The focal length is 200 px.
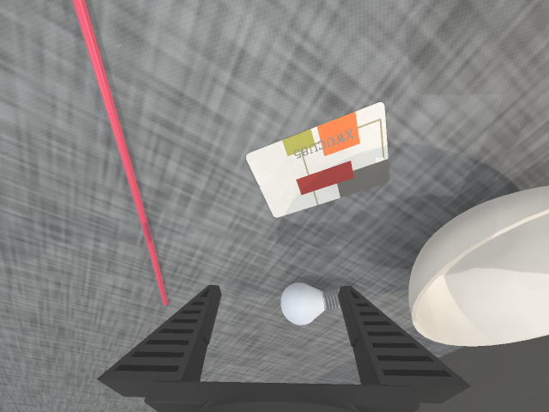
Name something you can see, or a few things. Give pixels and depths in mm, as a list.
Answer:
- bulb [306, 302]: 170 mm
- bowl [488, 275]: 183 mm
- card [323, 161]: 129 mm

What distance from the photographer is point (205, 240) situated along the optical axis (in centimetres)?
16.6

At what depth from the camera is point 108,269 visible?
0.184 m

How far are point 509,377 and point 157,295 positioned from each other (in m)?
0.575

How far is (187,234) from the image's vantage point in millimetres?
162

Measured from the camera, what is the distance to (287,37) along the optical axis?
0.095m

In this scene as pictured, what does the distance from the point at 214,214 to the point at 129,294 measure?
0.481 ft

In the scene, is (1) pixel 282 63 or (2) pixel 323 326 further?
(2) pixel 323 326

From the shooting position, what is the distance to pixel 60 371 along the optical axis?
31.2 cm

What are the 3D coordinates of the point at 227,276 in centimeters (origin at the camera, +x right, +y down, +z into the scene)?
(-4.5, 6.9, 19.2)

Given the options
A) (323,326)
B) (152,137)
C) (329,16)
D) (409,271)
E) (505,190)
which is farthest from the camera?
(323,326)

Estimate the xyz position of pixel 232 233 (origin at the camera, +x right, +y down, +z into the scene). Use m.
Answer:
(-0.035, 0.022, 0.162)

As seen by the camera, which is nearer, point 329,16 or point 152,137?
point 329,16

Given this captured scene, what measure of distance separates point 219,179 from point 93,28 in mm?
91

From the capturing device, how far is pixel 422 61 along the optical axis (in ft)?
0.332

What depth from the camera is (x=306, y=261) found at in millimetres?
181

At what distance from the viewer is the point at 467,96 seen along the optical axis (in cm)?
11.0

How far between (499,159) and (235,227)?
188 mm
